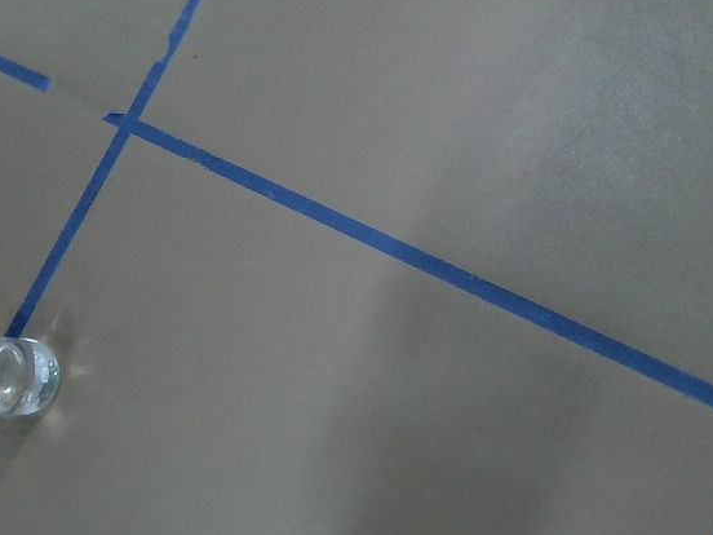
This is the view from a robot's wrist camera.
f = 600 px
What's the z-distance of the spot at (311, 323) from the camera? 33.8 centimeters from the camera.
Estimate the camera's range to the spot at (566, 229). The spot at (566, 229) sits about 32.0 centimeters away.
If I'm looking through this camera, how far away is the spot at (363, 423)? I'd say 32.2 centimeters.
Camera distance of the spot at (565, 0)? Its depth is about 34.3 centimeters.
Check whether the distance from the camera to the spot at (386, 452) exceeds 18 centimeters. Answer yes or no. Yes.
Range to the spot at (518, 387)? The depth is 31.0 centimeters.
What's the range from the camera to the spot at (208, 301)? Roughly 35.2 centimeters from the viewpoint.
